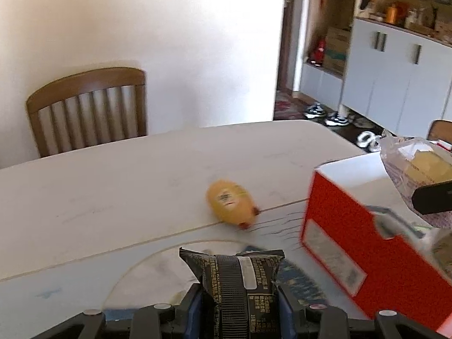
longest side of the toy seen at (232, 203) - 7 cm
range the box seen at (336, 39) to the toy seen at (232, 203) - 266 cm
width across the toy seen at (232, 203) - 5 cm
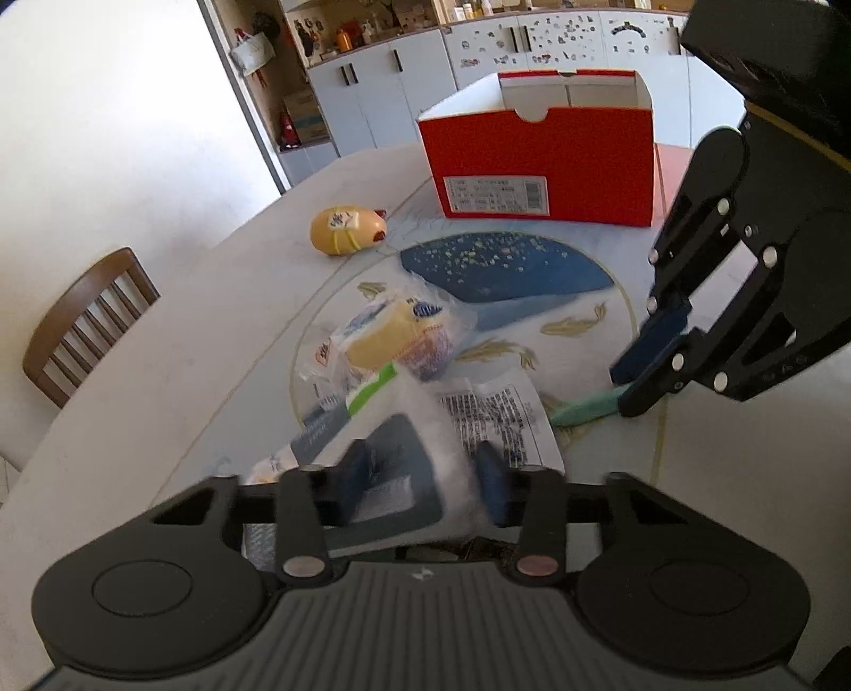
range the red box seen at (553, 145) to the toy seen at (341, 229) - 21 cm
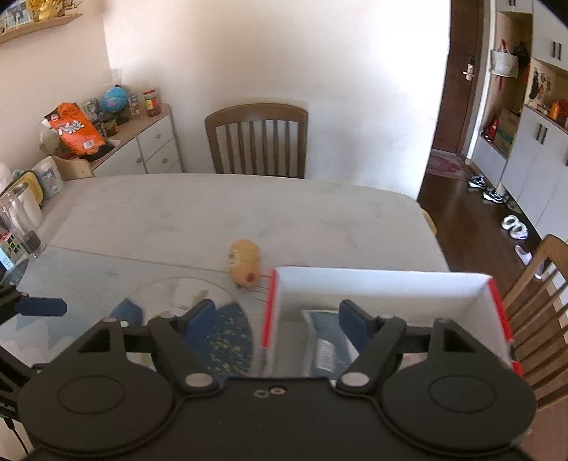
range the orange snack bag seen at (67, 119) to the tan capybara toy seen at (243, 260) - 80 cm
